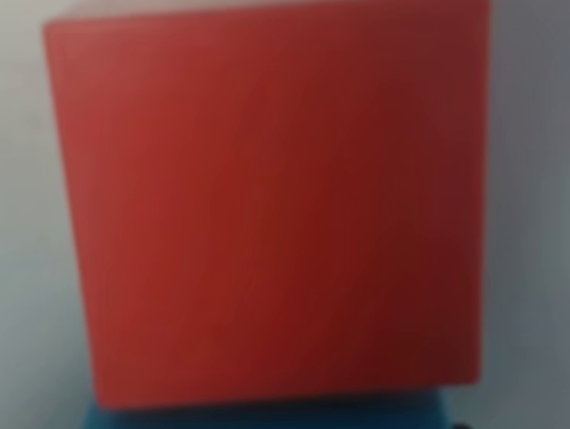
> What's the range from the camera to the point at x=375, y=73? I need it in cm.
About 8.9 centimeters
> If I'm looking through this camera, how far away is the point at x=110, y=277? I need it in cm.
About 9.3 centimeters
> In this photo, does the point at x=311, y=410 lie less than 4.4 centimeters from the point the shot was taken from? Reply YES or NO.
NO
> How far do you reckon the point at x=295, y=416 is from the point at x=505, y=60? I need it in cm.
About 5.9 centimeters
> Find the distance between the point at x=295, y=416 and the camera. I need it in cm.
About 10.6 centimeters
